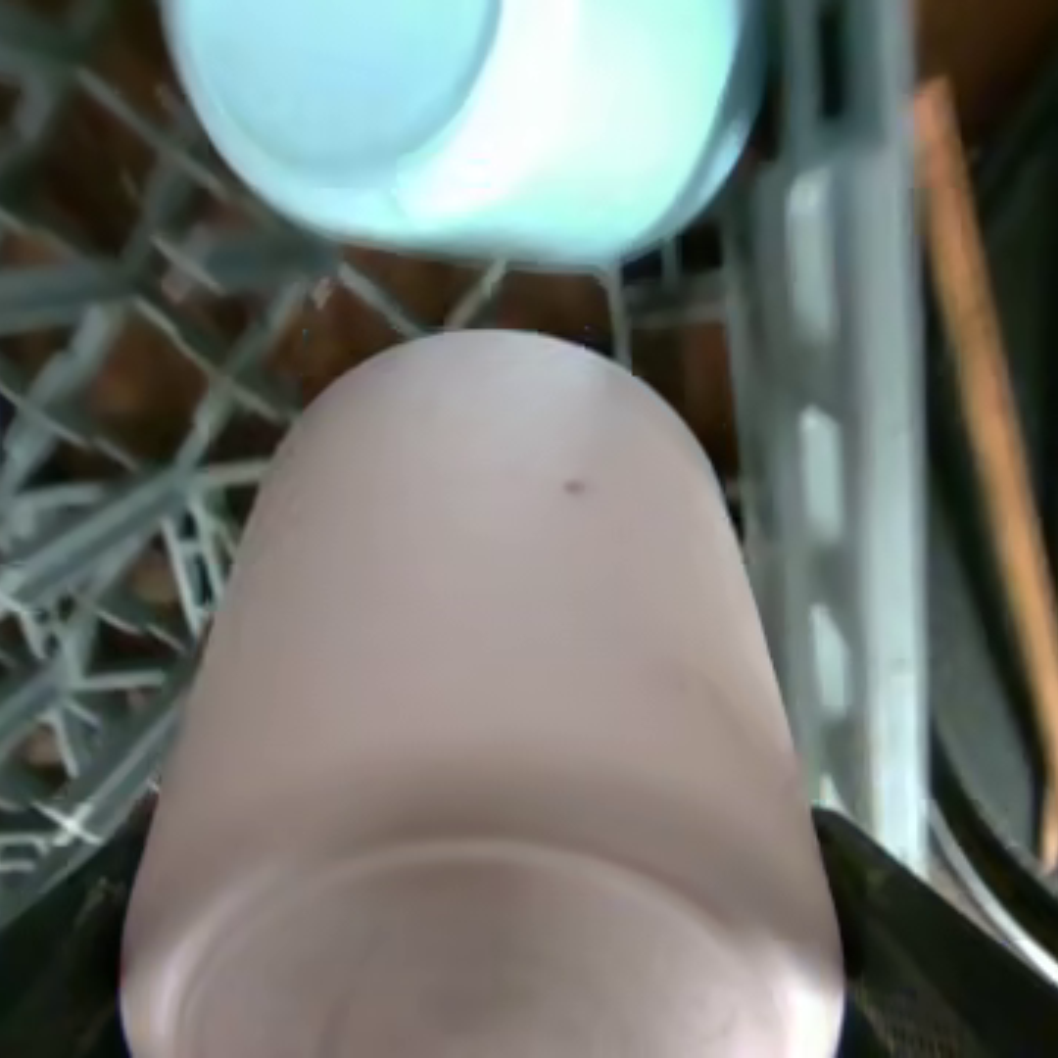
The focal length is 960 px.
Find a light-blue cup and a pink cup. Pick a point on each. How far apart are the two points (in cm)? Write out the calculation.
Light-blue cup: pixel (465, 107), depth ≈ 11.3 cm
Pink cup: pixel (492, 648), depth ≈ 8.3 cm
Gap in the image plane ≈ 6.1 cm
Depth gap = 11.3 - 8.3 = 3.0 cm
Distance = sqrt(gap in the image plane^2 + depth gap^2) = sqrt(6.1^2 + 3.0^2) = 6.8 cm
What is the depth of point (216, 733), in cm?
8.5
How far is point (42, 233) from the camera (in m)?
0.240
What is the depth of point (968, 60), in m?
0.214
